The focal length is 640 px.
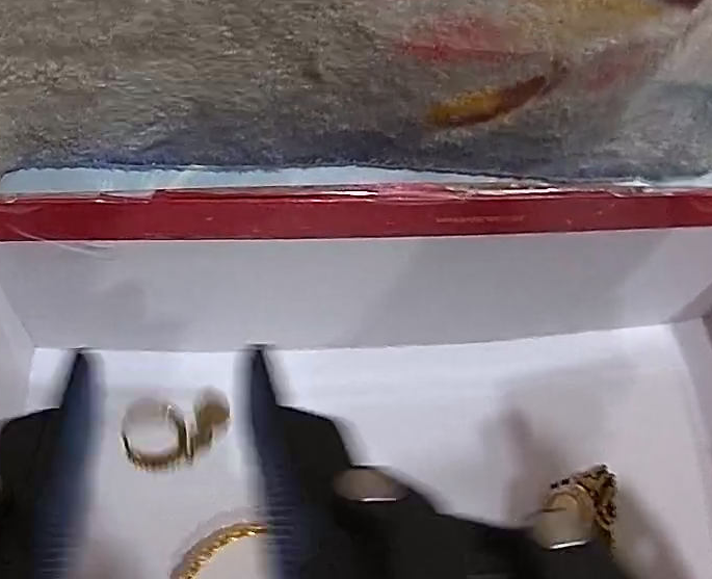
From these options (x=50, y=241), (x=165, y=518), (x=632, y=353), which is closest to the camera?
(x=50, y=241)

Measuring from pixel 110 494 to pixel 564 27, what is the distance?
0.744 ft

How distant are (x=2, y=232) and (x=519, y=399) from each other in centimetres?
20.4

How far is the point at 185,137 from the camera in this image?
226 mm

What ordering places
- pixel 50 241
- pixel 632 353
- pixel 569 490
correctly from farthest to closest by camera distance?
pixel 632 353 → pixel 569 490 → pixel 50 241

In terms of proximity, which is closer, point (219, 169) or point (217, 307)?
point (217, 307)

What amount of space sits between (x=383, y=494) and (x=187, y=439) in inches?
6.23

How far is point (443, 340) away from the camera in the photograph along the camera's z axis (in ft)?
0.854

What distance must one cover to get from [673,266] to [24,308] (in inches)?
9.94

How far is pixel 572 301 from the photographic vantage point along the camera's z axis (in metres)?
0.252

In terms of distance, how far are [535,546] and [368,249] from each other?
134 millimetres

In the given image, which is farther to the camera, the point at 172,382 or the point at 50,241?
the point at 172,382

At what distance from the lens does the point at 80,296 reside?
204 mm

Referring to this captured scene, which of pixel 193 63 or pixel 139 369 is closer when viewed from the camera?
pixel 193 63

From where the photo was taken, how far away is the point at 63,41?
172 millimetres

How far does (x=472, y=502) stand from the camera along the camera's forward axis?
0.231 m

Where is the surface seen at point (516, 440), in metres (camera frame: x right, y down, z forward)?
(0.066, 0.060, 0.247)

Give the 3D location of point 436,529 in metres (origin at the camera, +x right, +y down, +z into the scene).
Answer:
(0.012, 0.031, 0.079)

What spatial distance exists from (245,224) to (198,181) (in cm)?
5.5

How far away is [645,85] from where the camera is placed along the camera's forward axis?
23.8 cm

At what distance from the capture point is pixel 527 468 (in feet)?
0.793

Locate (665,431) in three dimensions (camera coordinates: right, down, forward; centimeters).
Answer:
(14.2, 6.6, 25.9)

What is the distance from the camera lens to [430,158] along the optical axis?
0.835ft
